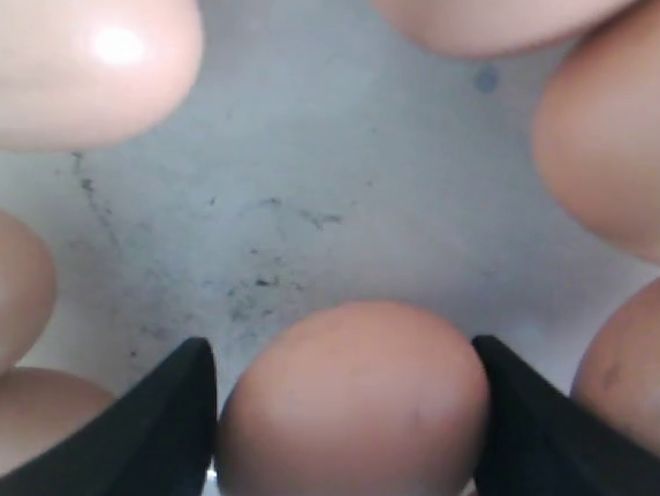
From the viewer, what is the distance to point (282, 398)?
0.090 m

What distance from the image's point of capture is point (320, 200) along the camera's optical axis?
4.44 inches

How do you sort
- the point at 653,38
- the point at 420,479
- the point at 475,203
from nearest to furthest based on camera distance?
the point at 653,38 < the point at 420,479 < the point at 475,203

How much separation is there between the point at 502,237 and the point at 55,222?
9.6 cm

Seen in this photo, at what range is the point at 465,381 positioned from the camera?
0.306 ft

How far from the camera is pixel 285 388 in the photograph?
0.091m

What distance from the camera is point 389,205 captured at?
4.36 inches

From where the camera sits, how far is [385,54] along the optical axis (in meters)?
0.099

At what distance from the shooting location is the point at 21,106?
0.069m

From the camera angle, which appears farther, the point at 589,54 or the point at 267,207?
the point at 267,207

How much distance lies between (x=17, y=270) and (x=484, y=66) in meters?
0.089

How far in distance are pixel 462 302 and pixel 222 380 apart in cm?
6.0

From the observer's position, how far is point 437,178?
10.7 centimetres

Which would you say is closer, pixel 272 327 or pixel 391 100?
pixel 391 100

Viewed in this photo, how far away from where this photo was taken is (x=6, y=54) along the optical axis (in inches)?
2.54

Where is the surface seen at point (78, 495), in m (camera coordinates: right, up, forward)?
(-0.029, -0.029, 0.069)

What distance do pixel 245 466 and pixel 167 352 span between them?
0.174 feet

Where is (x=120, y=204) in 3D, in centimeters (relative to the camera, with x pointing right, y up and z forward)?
(-4.5, 0.9, 12.2)

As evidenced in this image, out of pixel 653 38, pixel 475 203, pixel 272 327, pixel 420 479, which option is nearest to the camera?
pixel 653 38

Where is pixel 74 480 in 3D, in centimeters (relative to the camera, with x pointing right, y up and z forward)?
(-3.1, -2.8, 7.2)

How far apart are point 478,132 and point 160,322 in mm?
83

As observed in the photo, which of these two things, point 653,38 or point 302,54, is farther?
point 302,54

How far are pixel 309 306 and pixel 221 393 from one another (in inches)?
1.35
